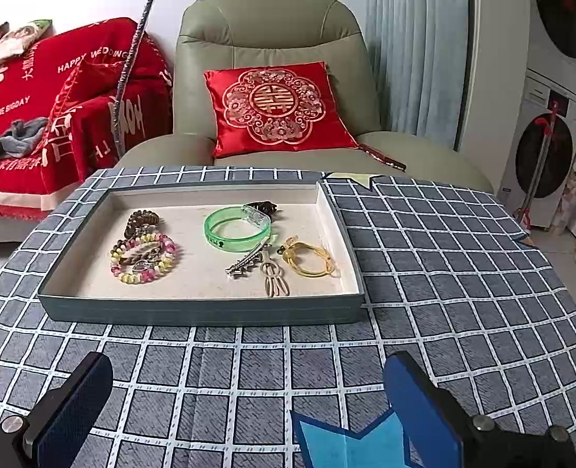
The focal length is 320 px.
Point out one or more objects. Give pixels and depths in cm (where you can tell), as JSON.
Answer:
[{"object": "tablecloth", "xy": [438, 283], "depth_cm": 32.0}, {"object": "brown bead bracelet", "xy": [142, 221]}, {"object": "red cushion", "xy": [273, 107], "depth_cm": 90.9}, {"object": "green bangle", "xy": [237, 230]}, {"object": "green armchair", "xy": [270, 58], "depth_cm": 106.1}, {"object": "grey-blue tray", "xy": [198, 311], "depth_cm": 24.3}]

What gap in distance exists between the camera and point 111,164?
843 mm

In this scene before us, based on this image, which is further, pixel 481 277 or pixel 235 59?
pixel 235 59

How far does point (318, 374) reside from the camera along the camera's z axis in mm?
227

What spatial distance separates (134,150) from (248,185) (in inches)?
20.57

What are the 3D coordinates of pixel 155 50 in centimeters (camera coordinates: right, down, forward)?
(-62.0, -93.8, 132.1)

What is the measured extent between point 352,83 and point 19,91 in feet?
5.428

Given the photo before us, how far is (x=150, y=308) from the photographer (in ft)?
0.780

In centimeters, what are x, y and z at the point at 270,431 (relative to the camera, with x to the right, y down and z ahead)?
(-0.8, 13.1, 18.6)

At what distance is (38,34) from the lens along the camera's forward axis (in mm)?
1135

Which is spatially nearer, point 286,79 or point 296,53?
point 286,79

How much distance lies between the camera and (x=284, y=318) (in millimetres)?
257

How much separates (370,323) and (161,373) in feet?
0.589

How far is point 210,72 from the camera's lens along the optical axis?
3.266ft

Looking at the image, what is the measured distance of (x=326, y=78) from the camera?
40.55 inches

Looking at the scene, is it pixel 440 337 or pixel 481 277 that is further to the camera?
pixel 481 277

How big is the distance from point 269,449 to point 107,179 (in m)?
0.509

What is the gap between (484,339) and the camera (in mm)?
256
